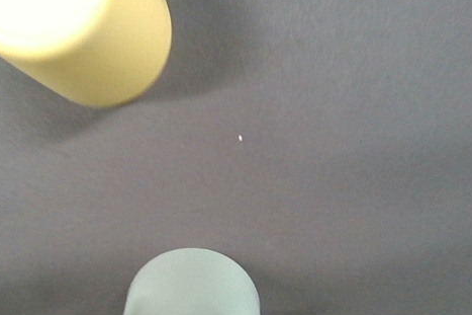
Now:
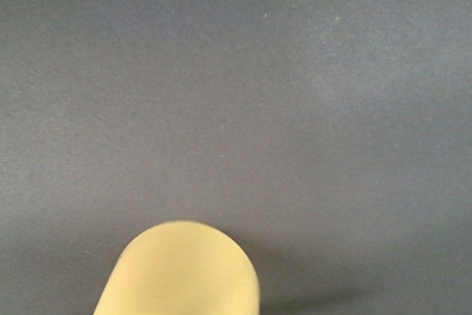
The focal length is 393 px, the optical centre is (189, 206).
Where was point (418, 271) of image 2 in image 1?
[304, 2]
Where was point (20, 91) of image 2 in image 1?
out of view
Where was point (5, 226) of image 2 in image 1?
out of view
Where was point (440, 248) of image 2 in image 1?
out of view
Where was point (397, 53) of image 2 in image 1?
out of view
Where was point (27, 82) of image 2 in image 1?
out of view
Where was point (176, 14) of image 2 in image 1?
out of view
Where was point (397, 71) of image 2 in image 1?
out of view
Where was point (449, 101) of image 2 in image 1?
out of view
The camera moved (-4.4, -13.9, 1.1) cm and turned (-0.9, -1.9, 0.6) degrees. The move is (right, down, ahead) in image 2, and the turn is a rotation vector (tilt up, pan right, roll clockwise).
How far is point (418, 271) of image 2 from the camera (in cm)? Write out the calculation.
Match in image 1: (304, 2)
Lens distortion: small
Corrected for the turn = (304, 2) rotated by (0.9, 1.9, -0.6) degrees = (317, -9)
Parallax in y = -9 - 271 = -280 px
Pixels from centre = -9 - 206 = -215 px
Depth = (focal length * move down - pixels from centre * move ahead) / parallax = (393 * (-13.9) - (-215) * 1.1) / (-280) = (-5462.7 - (-236.5)) / (-280) = -5226.2 / (-280) = 18.7 cm
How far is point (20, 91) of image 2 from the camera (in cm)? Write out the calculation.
Match in image 1: out of view, so can't triangulate
Depth ~ 17.7 cm
